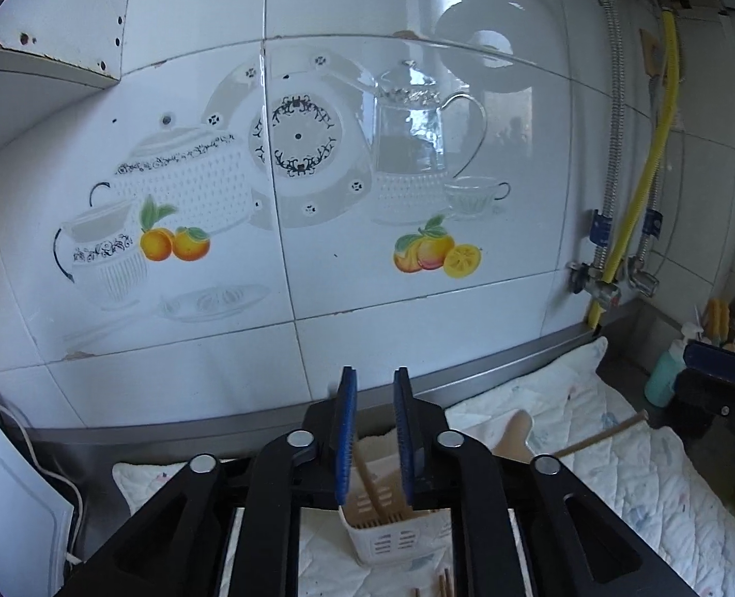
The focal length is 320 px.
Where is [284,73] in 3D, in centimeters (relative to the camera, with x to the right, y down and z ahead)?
(-6.6, -17.5, 19.7)

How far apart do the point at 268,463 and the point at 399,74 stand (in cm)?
28.0

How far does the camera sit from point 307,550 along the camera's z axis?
0.905 ft

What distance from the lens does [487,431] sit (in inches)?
10.92

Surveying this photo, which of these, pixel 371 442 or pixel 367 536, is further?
pixel 371 442

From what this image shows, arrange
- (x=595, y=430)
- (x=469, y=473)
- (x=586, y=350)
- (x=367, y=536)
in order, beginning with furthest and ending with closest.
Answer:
(x=586, y=350) → (x=595, y=430) → (x=367, y=536) → (x=469, y=473)

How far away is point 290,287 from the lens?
283 millimetres

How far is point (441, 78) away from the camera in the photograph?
22.9 cm

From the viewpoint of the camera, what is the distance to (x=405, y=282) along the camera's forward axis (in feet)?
1.033

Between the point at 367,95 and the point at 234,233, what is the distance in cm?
15.8

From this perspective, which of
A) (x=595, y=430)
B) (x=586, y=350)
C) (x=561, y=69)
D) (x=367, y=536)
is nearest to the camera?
(x=367, y=536)

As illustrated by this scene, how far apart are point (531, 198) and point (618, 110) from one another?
0.560ft

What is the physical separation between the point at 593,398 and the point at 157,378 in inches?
25.22

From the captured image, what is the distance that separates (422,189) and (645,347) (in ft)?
1.970

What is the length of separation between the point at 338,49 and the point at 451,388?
1.251ft

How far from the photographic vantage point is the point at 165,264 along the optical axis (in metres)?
0.237

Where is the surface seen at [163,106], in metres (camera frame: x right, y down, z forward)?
(-0.162, -0.150, 0.178)

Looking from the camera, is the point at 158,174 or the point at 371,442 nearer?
the point at 158,174

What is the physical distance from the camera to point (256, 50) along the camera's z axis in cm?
18.1

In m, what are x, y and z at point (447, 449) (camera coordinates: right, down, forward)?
(0.020, 0.038, 0.073)

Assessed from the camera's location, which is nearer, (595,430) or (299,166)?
(299,166)

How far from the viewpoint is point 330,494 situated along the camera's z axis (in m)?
0.062

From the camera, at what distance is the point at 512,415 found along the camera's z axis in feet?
0.926
